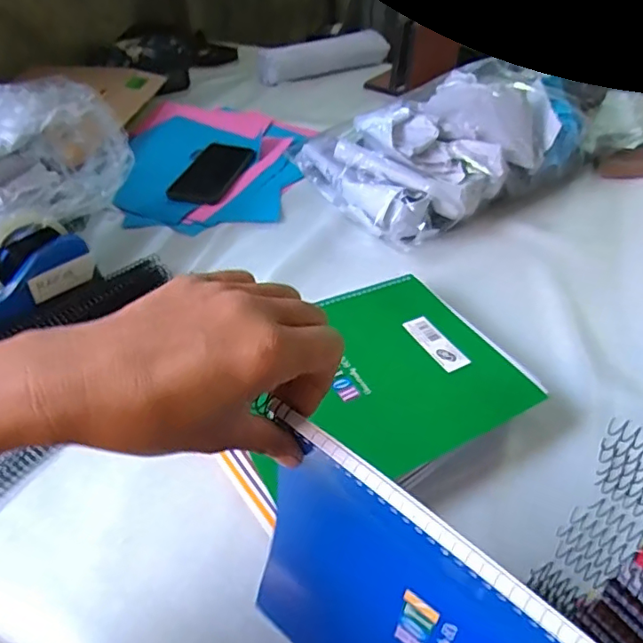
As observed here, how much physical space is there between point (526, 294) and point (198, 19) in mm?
1351

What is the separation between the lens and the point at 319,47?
116.0cm

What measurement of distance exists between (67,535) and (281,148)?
0.668 m

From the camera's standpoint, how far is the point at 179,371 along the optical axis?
7.92 inches

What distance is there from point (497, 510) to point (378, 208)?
1.240ft

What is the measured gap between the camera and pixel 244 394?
21.2 cm

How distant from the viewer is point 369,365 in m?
0.487

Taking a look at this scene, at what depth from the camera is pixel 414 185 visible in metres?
0.686

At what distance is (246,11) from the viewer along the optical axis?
1.876 meters

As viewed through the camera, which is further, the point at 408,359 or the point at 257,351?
the point at 408,359

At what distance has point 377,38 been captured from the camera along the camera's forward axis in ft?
3.899

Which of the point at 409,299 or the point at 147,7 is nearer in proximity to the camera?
the point at 409,299

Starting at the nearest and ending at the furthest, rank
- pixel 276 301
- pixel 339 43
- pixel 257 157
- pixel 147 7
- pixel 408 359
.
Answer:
1. pixel 276 301
2. pixel 408 359
3. pixel 257 157
4. pixel 339 43
5. pixel 147 7

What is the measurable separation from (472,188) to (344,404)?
0.374m

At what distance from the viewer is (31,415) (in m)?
0.187

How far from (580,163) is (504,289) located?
0.340 m

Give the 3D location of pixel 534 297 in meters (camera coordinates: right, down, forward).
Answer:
(0.248, -0.027, 0.628)

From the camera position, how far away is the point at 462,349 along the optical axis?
0.503 m

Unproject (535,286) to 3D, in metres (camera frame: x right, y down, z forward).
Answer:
(0.255, -0.042, 0.644)

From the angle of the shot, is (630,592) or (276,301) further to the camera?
(630,592)

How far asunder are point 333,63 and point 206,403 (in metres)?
1.108

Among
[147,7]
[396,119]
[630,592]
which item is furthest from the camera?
[147,7]

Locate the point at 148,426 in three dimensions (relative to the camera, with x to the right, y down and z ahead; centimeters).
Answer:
(-6.5, 4.0, 20.3)
